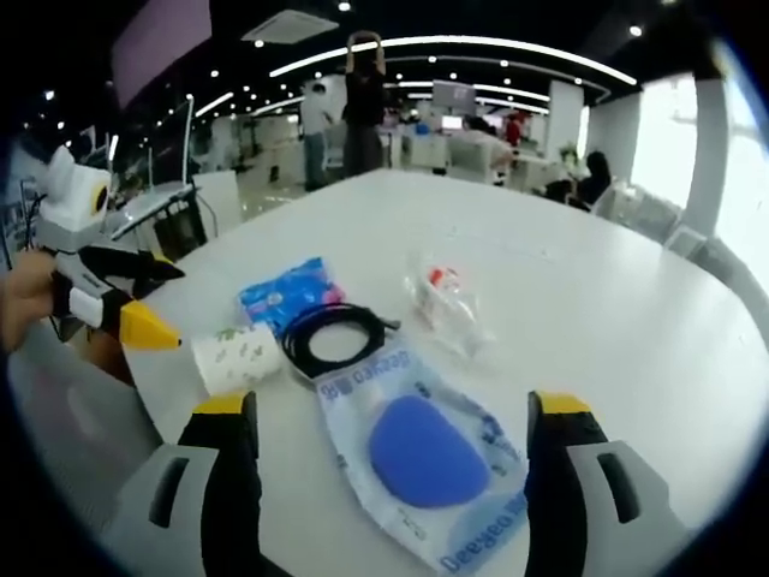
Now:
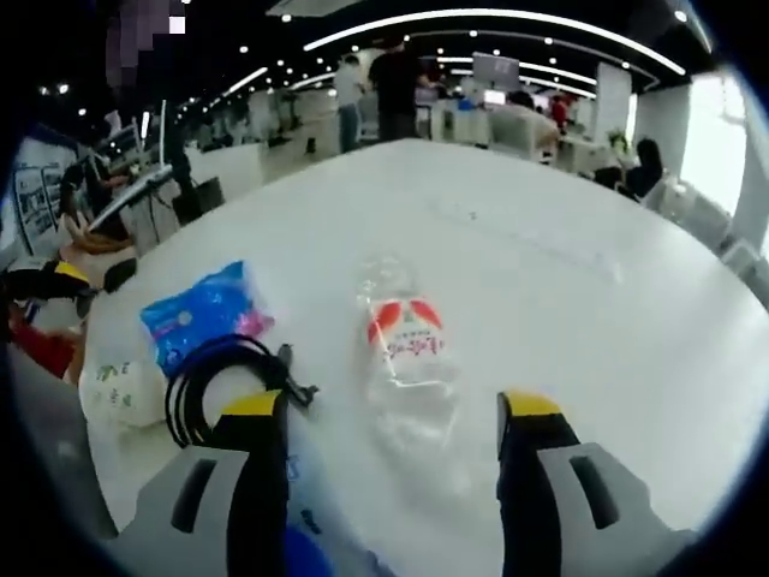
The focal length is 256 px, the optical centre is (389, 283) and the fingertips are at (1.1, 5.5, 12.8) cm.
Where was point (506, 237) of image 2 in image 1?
[481, 245]
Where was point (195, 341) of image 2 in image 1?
[291, 313]
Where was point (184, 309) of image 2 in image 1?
[275, 292]
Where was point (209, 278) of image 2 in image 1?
[293, 270]
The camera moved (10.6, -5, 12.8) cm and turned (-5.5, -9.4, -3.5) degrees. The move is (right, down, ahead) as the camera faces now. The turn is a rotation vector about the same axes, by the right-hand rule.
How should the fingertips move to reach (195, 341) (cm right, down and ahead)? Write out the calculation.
Same point in image 1: (291, 313)
Lens distortion: too large to triangulate
Depth by eye ≈ 17.7 cm
Right of the camera ≈ -17.6 cm
Down from the camera ≈ 5.3 cm
From the fingertips = (right, down, depth) - fingertips = (-17.6, 5.3, 17.7) - (1.1, 5.5, 12.8) = (-18.7, -0.2, 4.9) cm
Is that point where the fingertips would close? no
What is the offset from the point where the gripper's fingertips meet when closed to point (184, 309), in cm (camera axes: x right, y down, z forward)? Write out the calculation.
Same point in image 1: (275, 292)
Lens distortion: too large to triangulate
Depth by eye ≈ 18.8 cm
Right of the camera ≈ -20.0 cm
Down from the camera ≈ 2.6 cm
From the fingertips = (right, down, depth) - fingertips = (-20.0, 2.6, 18.8) - (1.1, 5.5, 12.8) = (-21.1, -2.9, 6.0) cm
Is that point where the fingertips would close? no
